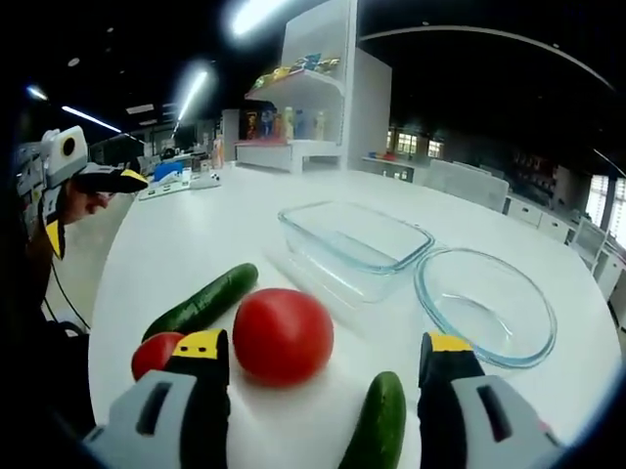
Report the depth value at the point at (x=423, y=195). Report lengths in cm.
73
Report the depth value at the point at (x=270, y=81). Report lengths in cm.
97
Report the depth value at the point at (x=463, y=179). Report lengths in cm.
83
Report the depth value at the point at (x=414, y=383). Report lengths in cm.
12
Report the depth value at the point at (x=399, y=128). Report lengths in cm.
328
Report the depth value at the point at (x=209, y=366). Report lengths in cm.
6
